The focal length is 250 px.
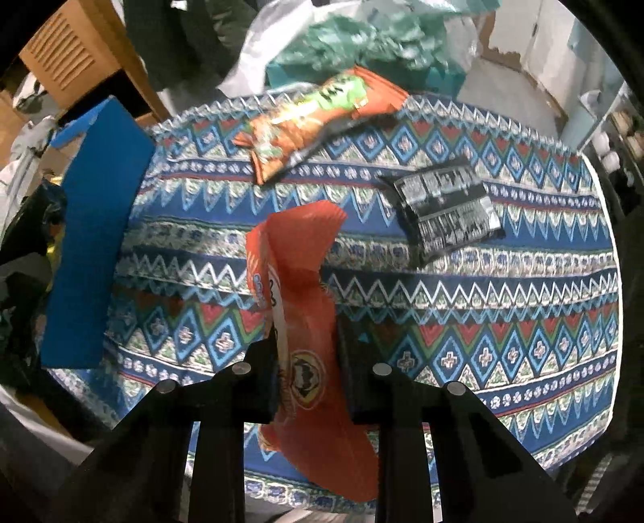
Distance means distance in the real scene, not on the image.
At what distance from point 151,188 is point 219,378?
27.3cm

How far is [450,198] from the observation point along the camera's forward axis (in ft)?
0.585

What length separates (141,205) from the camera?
244 mm

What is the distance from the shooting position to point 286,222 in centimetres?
10.4

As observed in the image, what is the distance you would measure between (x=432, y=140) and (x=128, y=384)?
0.390 metres

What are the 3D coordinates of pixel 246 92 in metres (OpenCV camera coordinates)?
(-0.111, -0.288, 0.345)

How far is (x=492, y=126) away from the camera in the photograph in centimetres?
20.3

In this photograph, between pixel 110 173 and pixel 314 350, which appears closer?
pixel 314 350

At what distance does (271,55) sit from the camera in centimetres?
29.5

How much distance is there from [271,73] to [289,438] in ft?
1.427

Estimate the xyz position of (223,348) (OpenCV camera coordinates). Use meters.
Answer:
(-0.071, 0.071, 0.181)

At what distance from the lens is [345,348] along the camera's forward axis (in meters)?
0.090

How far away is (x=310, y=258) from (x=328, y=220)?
1.8 centimetres

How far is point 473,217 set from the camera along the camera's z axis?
0.177 meters

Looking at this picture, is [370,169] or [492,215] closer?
[492,215]

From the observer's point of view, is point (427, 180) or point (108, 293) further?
point (108, 293)

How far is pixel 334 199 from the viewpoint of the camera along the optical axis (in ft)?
0.714

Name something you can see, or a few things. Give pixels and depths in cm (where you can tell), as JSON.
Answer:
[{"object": "orange-red snack packet", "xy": [306, 330], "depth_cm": 9.7}, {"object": "small black packet", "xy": [447, 209], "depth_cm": 17.7}, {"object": "blue box wall", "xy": [89, 250]}]
